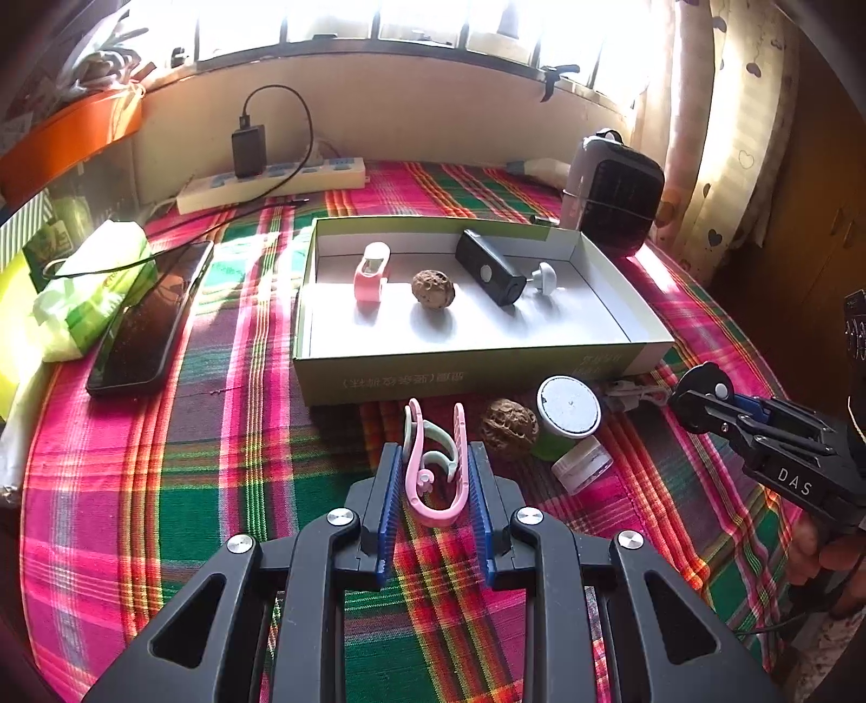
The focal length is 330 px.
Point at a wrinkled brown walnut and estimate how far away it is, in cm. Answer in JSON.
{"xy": [433, 290], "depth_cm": 20.4}
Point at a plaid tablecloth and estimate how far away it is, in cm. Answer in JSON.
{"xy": [217, 460], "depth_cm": 13.5}
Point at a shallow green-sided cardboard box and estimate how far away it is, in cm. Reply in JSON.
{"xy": [487, 368], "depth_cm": 16.5}
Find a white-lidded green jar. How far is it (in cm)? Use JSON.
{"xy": [569, 417], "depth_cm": 14.2}
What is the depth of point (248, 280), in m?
0.224
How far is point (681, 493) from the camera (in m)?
0.153
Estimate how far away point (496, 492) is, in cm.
8.8
